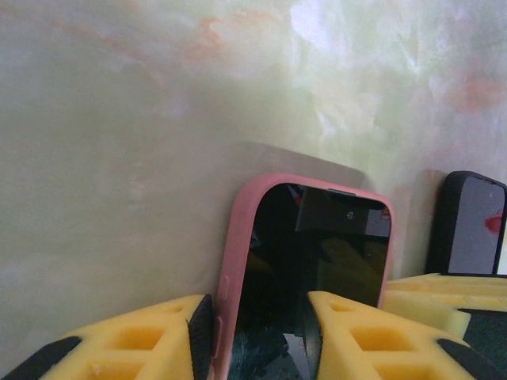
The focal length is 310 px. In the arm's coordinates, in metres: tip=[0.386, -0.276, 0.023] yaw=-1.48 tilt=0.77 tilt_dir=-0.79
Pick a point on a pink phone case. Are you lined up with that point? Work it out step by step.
Pink phone case: at (238, 237)
Going straight down, the gripper lands at: (257, 287)
Gap right in the image ≈ -0.007 m
Gap up in the image ≈ 0.016 m
Image right, in the arm's axes = (cos(yaw), sin(yaw)) = (cos(-1.48), sin(-1.48)) = (0.091, -0.996)
Image up, in the arm's axes = (-sin(yaw), cos(yaw)) = (0.996, 0.091)
Move = gap right · image right + gap up · image up = -0.007 · (0.091, -0.996) + 0.016 · (0.996, 0.091) = (0.015, 0.008) m
Target = tip + move = (0.386, -0.276) + (0.015, 0.008) = (0.401, -0.268) m
Distance to move = √(0.015² + 0.008²) = 0.017 m
Lined up (within 0.02 m)? 0.017 < 0.02, so yes
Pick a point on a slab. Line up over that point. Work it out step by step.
Slab: at (468, 226)
Going straight down, the gripper lands at: (257, 287)
Gap right in the image ≈ 0.140 m
Gap up in the image ≈ 0.006 m
Image right, in the arm's axes = (cos(yaw), sin(yaw)) = (cos(-1.48), sin(-1.48)) = (0.091, -0.996)
Image up, in the arm's axes = (-sin(yaw), cos(yaw)) = (0.996, 0.091)
Move = gap right · image right + gap up · image up = 0.140 · (0.091, -0.996) + 0.006 · (0.996, 0.091) = (0.019, -0.139) m
Target = tip + move = (0.386, -0.276) + (0.019, -0.139) = (0.405, -0.415) m
Distance to move = √(0.019² + (-0.139)²) = 0.140 m
Lined up before moving (within 0.02 m)? 0.140 ≥ 0.02, so no
